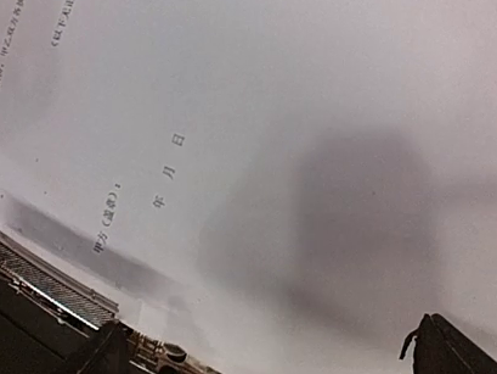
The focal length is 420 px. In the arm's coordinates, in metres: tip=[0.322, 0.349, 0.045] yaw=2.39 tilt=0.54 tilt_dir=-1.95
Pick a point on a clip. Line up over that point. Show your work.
Clip: at (33, 279)
Spot straight below the gripper: (291, 304)
Gap right in the picture ≈ -0.084 m
Gap up in the picture ≈ 0.005 m
Picture right, in the arm's axes = (cos(yaw), sin(yaw)) = (cos(2.39), sin(2.39)) = (-0.731, 0.683)
Picture up, in the arm's axes = (-sin(yaw), cos(yaw)) = (-0.683, -0.731)
Move = gap right × picture right + gap up × picture up = -0.084 × (-0.731, 0.683) + 0.005 × (-0.683, -0.731) = (0.058, -0.061) m
Goal = tip + move = (0.322, 0.349) + (0.058, -0.061) = (0.380, 0.288) m
Length of the move = √(0.058² + (-0.061)²) = 0.084 m
Lined up before moving (within 0.02 m)? 0.084 ≥ 0.02, so no
